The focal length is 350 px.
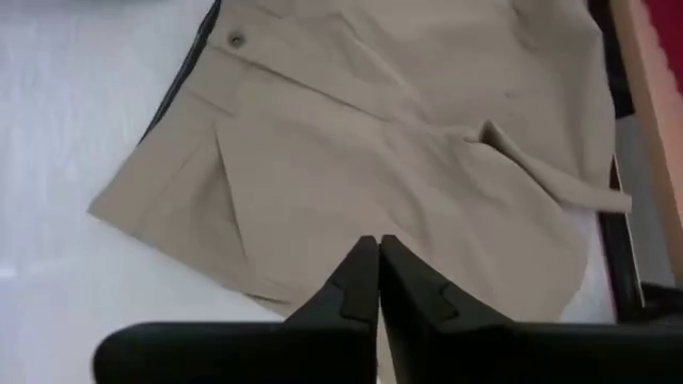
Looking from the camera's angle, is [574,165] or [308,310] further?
[574,165]

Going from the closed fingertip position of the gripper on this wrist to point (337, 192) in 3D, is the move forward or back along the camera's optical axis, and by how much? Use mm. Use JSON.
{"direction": "forward", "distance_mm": 270}

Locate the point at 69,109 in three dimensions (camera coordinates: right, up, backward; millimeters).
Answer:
(-270, 83, -335)

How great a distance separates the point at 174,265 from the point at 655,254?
58.6 cm

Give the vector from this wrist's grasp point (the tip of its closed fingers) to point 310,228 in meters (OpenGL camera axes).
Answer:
(-0.048, -0.019, -0.262)

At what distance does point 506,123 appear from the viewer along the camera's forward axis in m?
0.420

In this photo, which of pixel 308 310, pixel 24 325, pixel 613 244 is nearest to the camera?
pixel 308 310

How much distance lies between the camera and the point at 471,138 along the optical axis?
0.403m

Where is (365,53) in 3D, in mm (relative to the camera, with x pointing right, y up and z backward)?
(23, 159, -393)

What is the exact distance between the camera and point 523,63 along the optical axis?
43.3cm

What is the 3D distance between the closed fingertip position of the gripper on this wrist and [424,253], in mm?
293

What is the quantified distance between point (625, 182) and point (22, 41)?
2.305 ft

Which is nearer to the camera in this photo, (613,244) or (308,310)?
(308,310)

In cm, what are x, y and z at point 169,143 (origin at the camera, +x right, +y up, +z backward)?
(-17.9, 5.1, -35.1)

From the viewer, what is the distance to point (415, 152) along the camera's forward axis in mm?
396

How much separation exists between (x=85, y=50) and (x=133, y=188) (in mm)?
144

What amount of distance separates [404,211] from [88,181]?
1.064ft

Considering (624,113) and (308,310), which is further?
(624,113)

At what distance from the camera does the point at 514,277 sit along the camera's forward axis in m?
0.408

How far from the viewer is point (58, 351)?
0.324 meters

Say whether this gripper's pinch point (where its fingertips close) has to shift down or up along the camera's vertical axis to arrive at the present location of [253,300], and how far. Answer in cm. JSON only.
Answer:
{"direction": "down", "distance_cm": 9.2}

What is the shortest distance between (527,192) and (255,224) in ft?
1.037

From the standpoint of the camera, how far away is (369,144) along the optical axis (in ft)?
1.279

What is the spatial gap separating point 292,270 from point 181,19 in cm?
28.7

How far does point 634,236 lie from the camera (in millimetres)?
451

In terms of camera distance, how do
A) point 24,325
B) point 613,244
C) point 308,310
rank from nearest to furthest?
point 308,310 → point 24,325 → point 613,244

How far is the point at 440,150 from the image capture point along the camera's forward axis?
399mm
